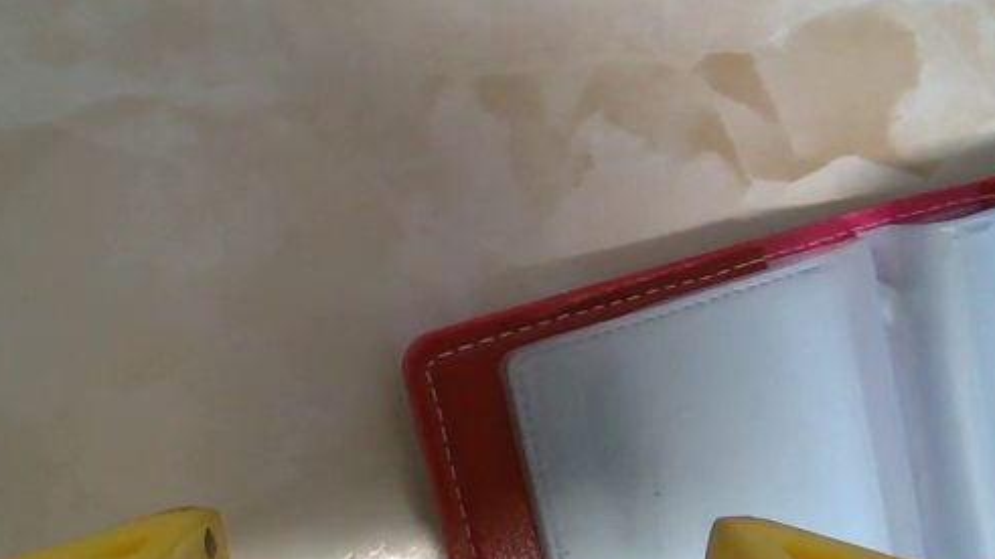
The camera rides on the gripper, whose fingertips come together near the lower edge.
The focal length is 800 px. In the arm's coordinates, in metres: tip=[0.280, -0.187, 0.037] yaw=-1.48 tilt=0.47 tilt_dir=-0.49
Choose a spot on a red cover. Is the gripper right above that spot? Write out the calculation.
Red cover: at (454, 365)
Where the gripper would land: (422, 483)
Gap right in the image ≈ 0.005 m
Gap up in the image ≈ 0.018 m
Image right, in the arm's axes = (cos(yaw), sin(yaw)) = (cos(-1.48), sin(-1.48)) = (0.091, -0.996)
Image up, in the arm's axes = (-sin(yaw), cos(yaw)) = (0.996, 0.091)
Move = gap right × image right + gap up × image up = 0.005 × (0.091, -0.996) + 0.018 × (0.996, 0.091) = (0.018, -0.003) m
Goal = tip + move = (0.280, -0.187) + (0.018, -0.003) = (0.298, -0.190) m
Distance to move = √(0.018² + (-0.003)²) = 0.018 m
Lined up (within 0.02 m)? 0.018 < 0.02, so yes
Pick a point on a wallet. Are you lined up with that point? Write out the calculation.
Wallet: at (890, 377)
Where the gripper would land: (422, 483)
Gap right in the image ≈ 0.081 m
Gap up in the image ≈ 0.012 m
Image right, in the arm's axes = (cos(yaw), sin(yaw)) = (cos(-1.48), sin(-1.48)) = (0.091, -0.996)
Image up, in the arm's axes = (-sin(yaw), cos(yaw)) = (0.996, 0.091)
Move = gap right × image right + gap up × image up = 0.081 × (0.091, -0.996) + 0.012 × (0.996, 0.091) = (0.019, -0.080) m
Goal = tip + move = (0.280, -0.187) + (0.019, -0.080) = (0.299, -0.267) m
Distance to move = √(0.019² + (-0.080)²) = 0.082 m
Lined up (within 0.02 m)? 0.082 ≥ 0.02, so no
